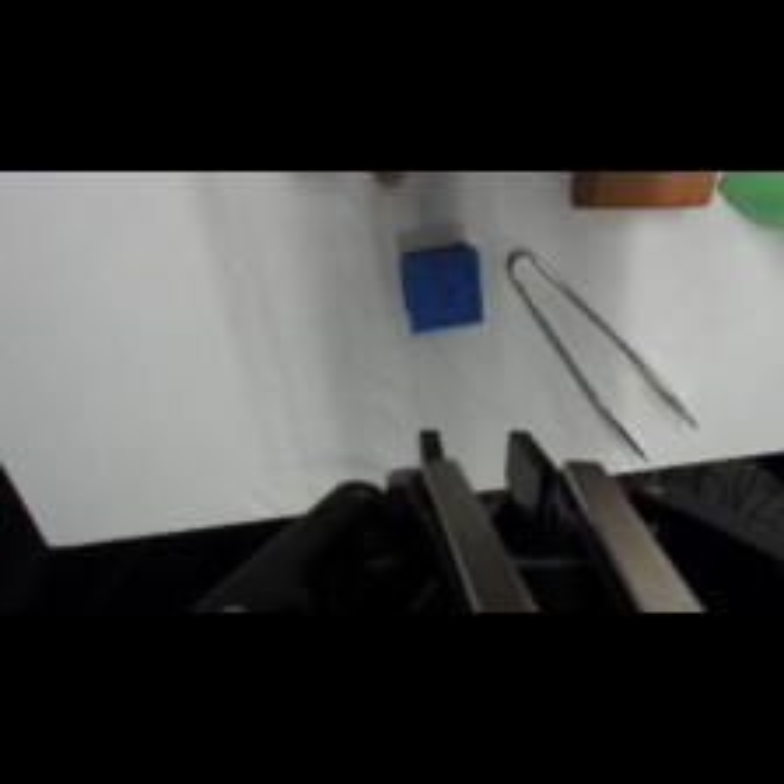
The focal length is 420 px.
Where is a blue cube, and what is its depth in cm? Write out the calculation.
Position in the image: (442, 288)
Opposite edges: (439, 251), (446, 327)
Size in pixels = √((446 - 439)² + (327 - 251)²) = 76 px
True size ≈ 5.7 cm
Depth = focal length · true size / size in pixels = 420 · 5.7 / 76 = 31.5 cm
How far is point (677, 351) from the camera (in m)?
0.388
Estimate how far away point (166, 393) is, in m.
0.406
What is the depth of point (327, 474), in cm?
44.0
